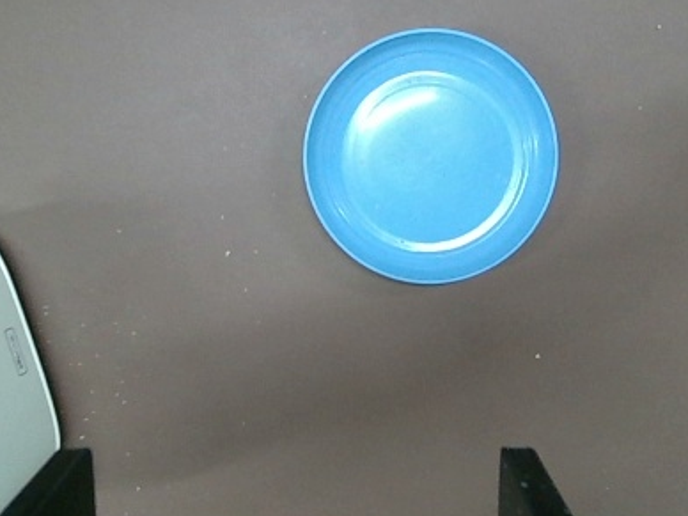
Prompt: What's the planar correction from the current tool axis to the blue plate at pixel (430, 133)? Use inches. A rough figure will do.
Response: 3 right and 3 up

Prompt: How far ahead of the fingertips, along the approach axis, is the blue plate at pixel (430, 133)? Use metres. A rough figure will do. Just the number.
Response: 0.39

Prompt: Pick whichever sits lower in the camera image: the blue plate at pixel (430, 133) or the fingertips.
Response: the fingertips

